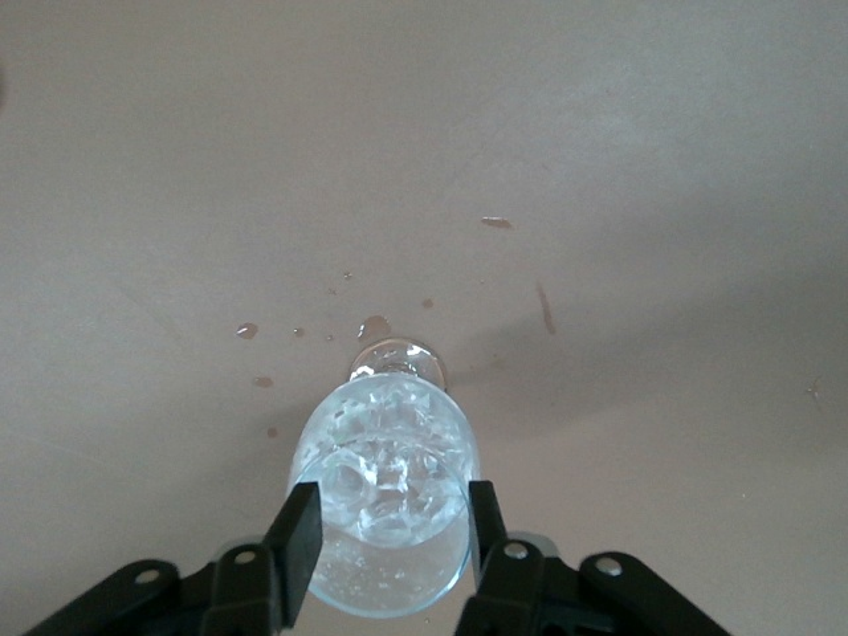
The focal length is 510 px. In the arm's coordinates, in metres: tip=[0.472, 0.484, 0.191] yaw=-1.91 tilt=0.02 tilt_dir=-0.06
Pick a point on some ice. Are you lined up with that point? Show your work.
Ice: at (386, 484)
Spot straight below the gripper: (394, 495)
Offset right in the picture ≈ -0.003 m
Offset up in the picture ≈ 0.003 m
Picture right, in the arm's axes = (cos(yaw), sin(yaw)) = (cos(-1.91), sin(-1.91)) = (-0.333, -0.943)
Picture up, in the arm's axes = (-sin(yaw), cos(yaw)) = (0.943, -0.333)
Move = offset right × picture right + offset up × picture up = -0.003 × (-0.333, -0.943) + 0.003 × (0.943, -0.333) = (0.004, 0.002) m
Target = tip + move = (0.472, 0.484) + (0.004, 0.002) = (0.476, 0.486) m
Distance to move = √(0.004² + 0.002²) = 0.004 m
Lined up (within 0.02 m)? 0.004 < 0.02, so yes
